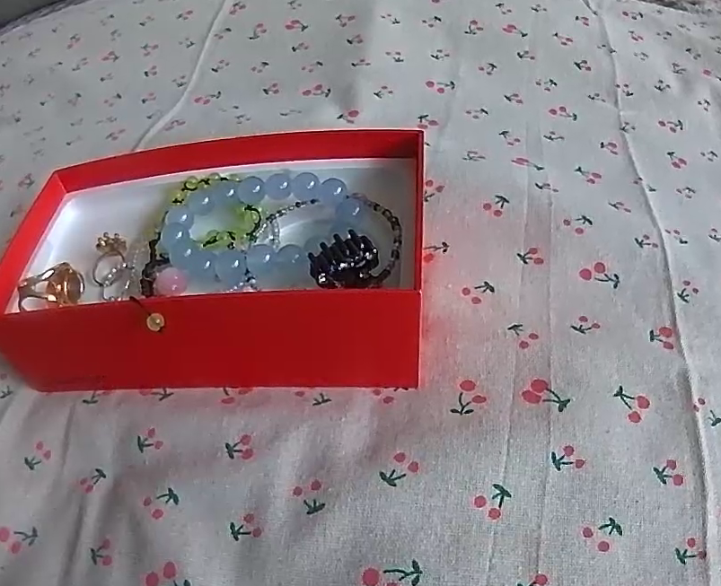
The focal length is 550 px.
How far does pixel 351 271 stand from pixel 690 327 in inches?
5.98

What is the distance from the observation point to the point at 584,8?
40.1 centimetres

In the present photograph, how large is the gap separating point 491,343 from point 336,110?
0.19m

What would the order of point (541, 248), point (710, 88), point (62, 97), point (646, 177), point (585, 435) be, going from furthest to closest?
point (62, 97) → point (710, 88) → point (646, 177) → point (541, 248) → point (585, 435)

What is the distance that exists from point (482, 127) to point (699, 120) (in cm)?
16.2

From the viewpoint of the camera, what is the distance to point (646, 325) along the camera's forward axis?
8.72 inches

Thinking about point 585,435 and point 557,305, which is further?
point 557,305

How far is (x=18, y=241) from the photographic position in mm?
218

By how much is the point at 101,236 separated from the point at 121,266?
0.059 feet

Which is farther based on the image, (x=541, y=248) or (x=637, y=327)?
(x=541, y=248)

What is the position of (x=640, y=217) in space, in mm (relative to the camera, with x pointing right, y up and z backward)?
(142, 47, -263)

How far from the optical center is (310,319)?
0.18 meters

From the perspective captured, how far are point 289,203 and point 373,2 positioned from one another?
25.0cm

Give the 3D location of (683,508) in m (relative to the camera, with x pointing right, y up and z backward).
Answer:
(0.116, -0.071, -0.162)

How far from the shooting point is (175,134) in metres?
0.33

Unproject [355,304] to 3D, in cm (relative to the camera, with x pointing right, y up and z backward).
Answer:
(-0.2, -0.4, -17.5)

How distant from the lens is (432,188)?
10.88 inches

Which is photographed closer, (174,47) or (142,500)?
(142,500)

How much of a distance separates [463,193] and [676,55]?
0.875ft

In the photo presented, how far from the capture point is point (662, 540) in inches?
6.15

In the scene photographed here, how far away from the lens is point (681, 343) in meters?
0.21

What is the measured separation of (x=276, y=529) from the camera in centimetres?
17.3

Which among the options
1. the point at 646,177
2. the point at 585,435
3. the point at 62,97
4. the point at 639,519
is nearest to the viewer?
the point at 639,519
